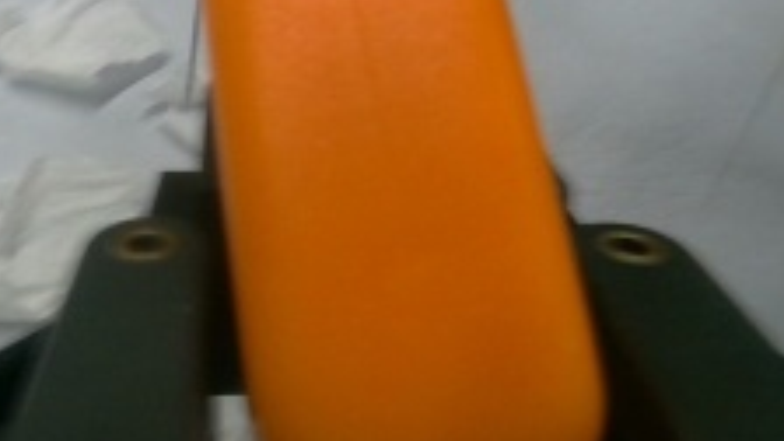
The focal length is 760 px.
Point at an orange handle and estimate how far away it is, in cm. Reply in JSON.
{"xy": [425, 386], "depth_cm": 6.6}
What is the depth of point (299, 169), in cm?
7.4
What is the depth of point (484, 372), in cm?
6.6
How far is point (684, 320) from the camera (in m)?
0.072
